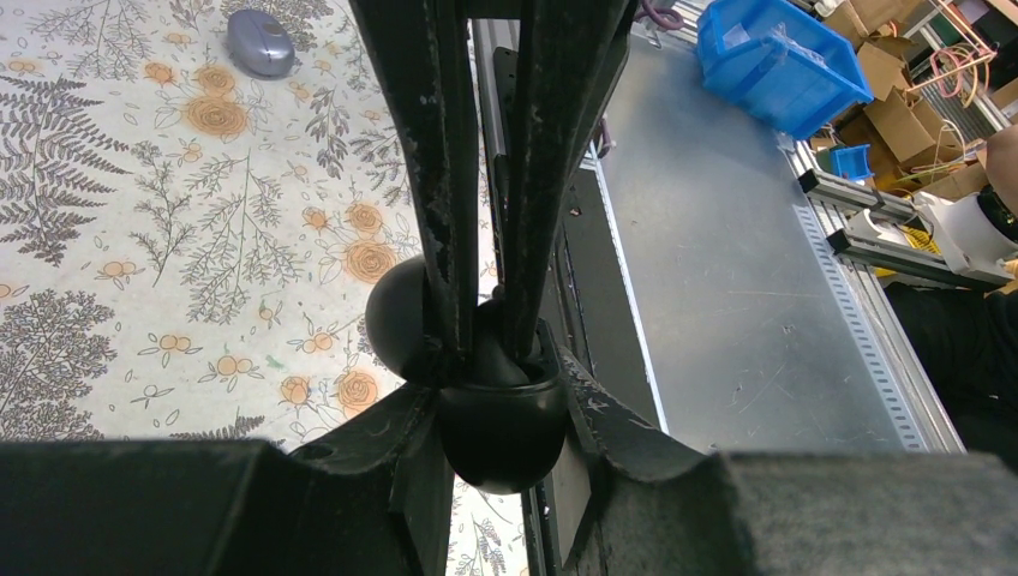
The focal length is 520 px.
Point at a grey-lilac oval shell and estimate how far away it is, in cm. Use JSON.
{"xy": [261, 42], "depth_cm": 43.5}
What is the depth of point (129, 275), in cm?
32.6
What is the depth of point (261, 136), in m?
0.42
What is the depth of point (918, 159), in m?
2.82
